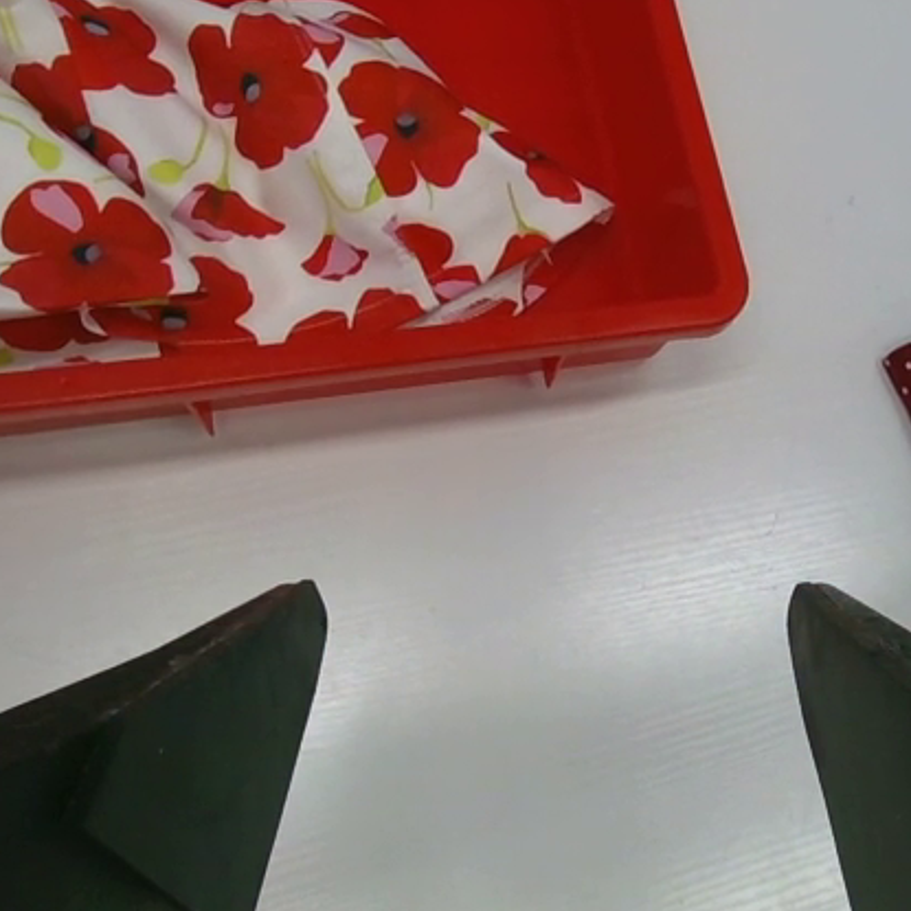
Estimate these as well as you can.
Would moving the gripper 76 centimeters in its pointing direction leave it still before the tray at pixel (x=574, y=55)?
No.
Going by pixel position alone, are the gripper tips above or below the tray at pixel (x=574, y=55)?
Below.
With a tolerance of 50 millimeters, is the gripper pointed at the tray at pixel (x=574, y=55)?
No.
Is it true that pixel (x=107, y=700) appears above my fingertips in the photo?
No.
